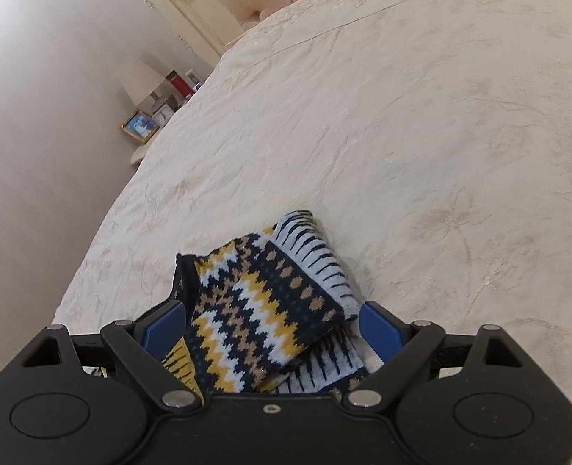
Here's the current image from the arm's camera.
How far does the point at (x=44, y=100) lie from the point of view of this shot, in metres? 1.033 m
How far does the point at (x=444, y=257) lie from the point of view of this shot, in metres? 0.209 m
How far does the point at (x=373, y=87) lie from the point of view of this shot, in metres? 0.396 m
How far does the point at (x=374, y=117) lie from the point of view of this shot, in metres? 0.358 m
